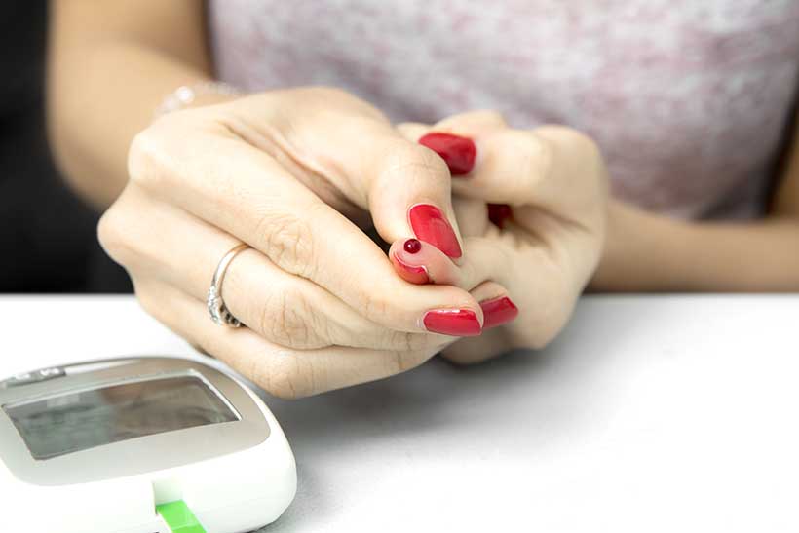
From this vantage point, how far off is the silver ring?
297 mm

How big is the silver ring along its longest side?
18 mm

